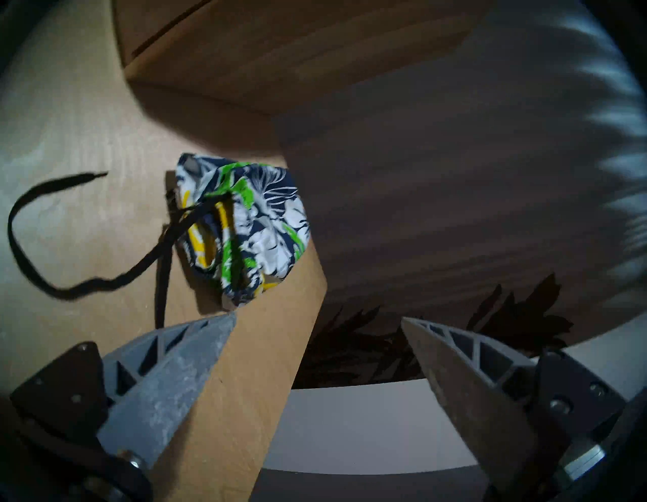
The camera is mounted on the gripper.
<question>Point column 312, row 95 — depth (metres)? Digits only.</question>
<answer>0.472</answer>
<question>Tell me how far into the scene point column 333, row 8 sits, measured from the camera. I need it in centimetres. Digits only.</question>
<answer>19.6</answer>
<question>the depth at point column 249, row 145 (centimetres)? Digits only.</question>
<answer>39.5</answer>
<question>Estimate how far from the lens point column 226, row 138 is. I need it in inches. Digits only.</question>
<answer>13.1</answer>
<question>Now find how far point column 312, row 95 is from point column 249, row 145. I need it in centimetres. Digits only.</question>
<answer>18.8</answer>
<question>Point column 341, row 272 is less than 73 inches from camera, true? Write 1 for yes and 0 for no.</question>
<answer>1</answer>
